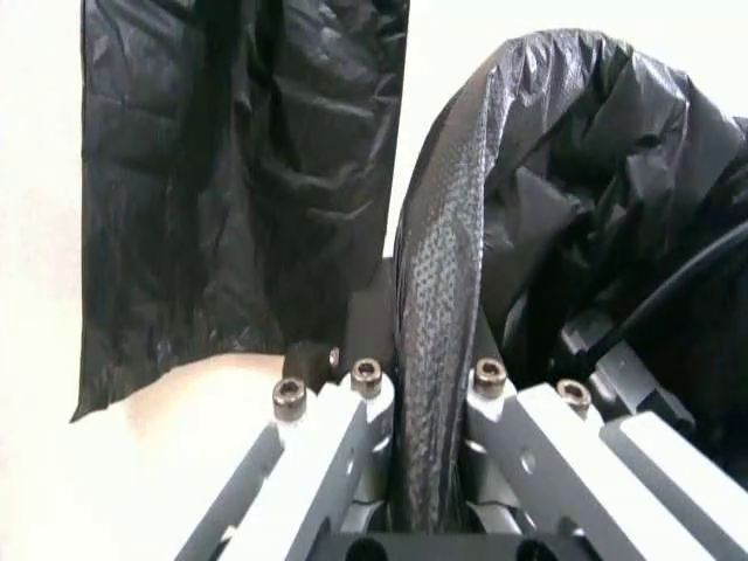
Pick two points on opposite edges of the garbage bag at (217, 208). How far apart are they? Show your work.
Physical span ≈ 26.2 cm
Edge pixels: (83, 205), (386, 212)
Span in pixels = √((386 - 83)² + (212 - 205)²) = 303 px
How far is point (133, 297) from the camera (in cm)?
28.9
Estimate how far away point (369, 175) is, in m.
0.401
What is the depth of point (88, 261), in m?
0.257
